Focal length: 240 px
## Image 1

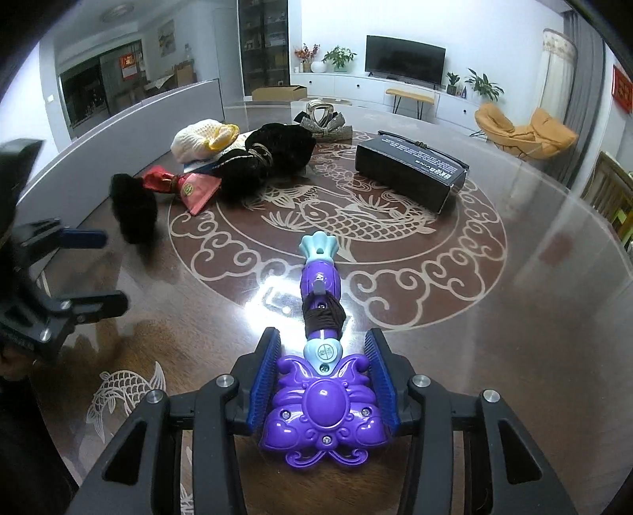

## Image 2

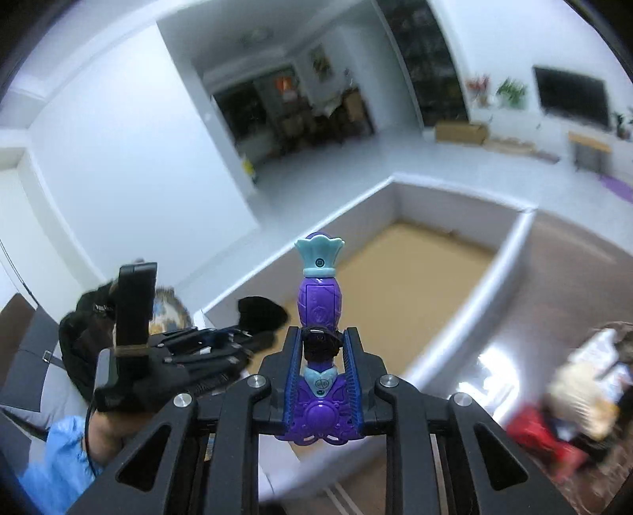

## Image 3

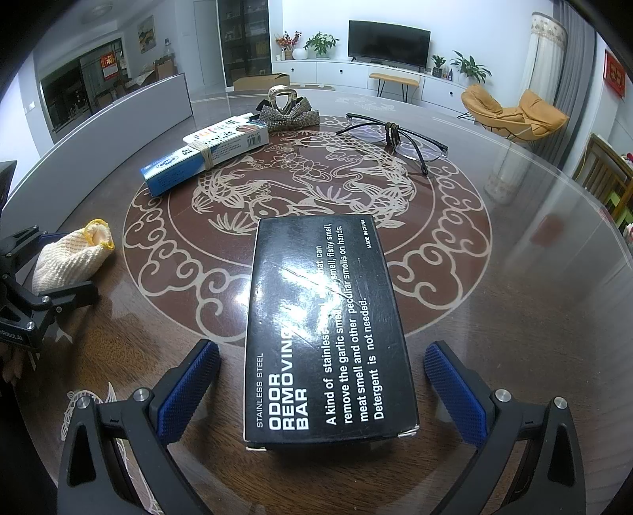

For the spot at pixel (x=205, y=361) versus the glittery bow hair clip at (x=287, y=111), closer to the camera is the spot at pixel (x=205, y=361).
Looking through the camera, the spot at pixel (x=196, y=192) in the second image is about 1676 millimeters away.
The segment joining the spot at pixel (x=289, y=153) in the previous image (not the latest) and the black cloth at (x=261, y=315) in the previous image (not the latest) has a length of 4864 millimeters.
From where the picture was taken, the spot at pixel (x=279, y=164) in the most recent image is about 218 millimeters away.
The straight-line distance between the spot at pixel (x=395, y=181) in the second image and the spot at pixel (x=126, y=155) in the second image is 1876 millimeters.
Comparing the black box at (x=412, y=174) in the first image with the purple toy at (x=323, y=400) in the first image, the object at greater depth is the black box.
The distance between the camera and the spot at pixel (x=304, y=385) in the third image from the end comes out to 94 millimeters.
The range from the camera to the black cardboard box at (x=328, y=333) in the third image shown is 96 millimeters.
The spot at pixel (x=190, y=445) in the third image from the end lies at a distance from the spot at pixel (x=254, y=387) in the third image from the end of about 68 millimeters.
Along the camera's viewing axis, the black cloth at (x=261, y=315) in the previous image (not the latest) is 229 millimeters out.
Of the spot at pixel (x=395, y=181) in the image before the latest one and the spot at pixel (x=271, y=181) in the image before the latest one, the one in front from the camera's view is the spot at pixel (x=395, y=181) in the image before the latest one.
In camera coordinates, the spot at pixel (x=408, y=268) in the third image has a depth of 146 millimeters.
